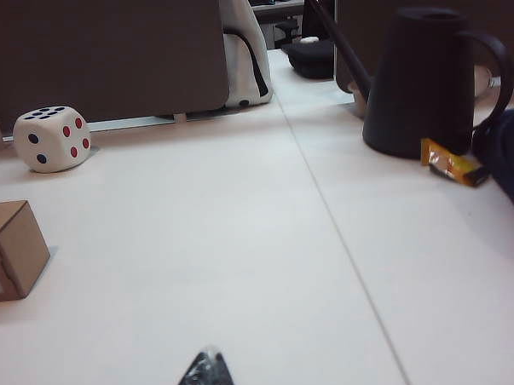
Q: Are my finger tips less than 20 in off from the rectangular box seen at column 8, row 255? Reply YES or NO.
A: YES
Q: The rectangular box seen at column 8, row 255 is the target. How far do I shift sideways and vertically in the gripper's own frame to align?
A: 7.8 in left, 5.1 in down
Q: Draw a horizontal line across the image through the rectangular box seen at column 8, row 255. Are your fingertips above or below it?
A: below
